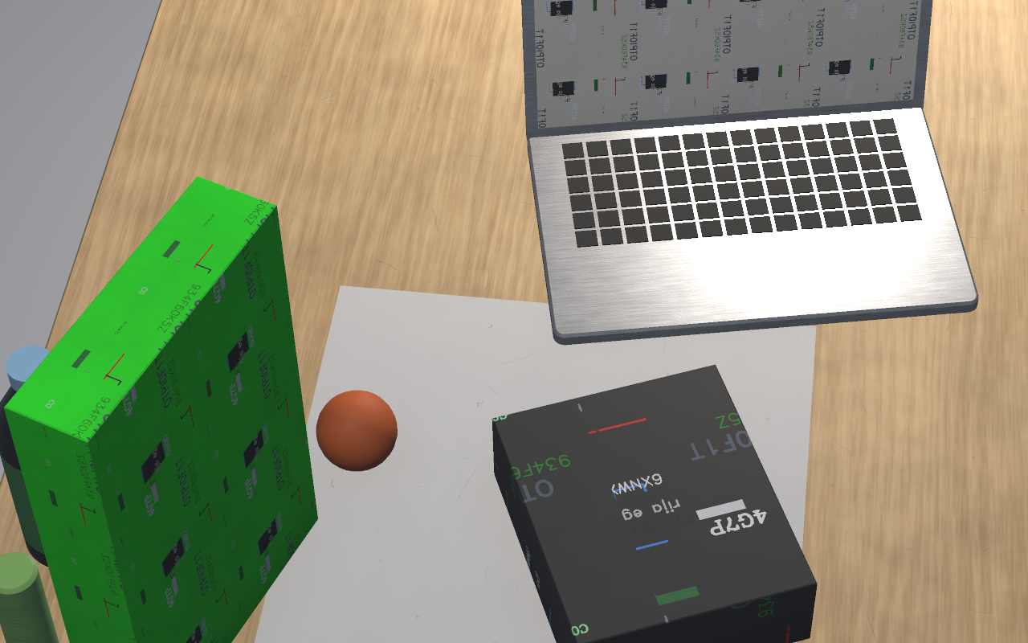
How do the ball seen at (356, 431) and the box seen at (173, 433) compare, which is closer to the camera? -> box
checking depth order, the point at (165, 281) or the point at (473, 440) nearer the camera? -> point at (165, 281)
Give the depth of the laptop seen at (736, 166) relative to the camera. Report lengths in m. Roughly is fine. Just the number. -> 1.9
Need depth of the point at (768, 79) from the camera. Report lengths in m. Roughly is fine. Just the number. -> 1.9
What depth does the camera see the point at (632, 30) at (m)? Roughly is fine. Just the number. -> 1.8
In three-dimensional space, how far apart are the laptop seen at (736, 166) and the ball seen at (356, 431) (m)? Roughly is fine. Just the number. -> 0.4
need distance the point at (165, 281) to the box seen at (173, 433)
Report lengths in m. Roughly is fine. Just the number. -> 0.1
